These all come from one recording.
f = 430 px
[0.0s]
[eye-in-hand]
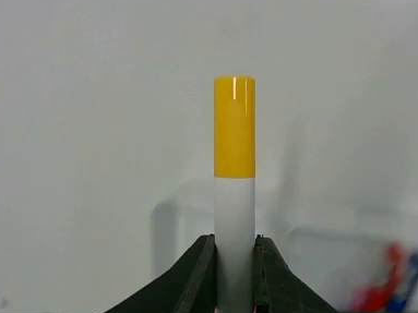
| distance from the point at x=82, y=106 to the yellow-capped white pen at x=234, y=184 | 24 centimetres |
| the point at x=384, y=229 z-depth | 27 centimetres |
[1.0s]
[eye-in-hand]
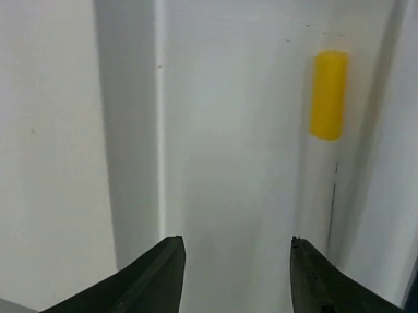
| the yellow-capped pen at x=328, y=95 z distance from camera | 15 centimetres |
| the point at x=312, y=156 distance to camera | 17 centimetres |
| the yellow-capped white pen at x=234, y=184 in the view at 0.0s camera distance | 13 centimetres |
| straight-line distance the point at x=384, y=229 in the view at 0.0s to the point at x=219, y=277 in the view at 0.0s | 18 centimetres |
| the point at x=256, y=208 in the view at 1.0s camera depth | 19 centimetres |
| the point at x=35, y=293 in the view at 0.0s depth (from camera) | 41 centimetres |
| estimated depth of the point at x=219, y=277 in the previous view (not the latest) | 13 centimetres |
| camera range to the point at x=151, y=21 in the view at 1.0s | 17 centimetres |
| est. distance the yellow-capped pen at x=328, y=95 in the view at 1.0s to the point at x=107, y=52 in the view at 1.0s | 8 centimetres |
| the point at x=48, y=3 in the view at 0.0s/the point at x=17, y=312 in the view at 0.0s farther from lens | the point at x=17, y=312 in the view at 0.0s |
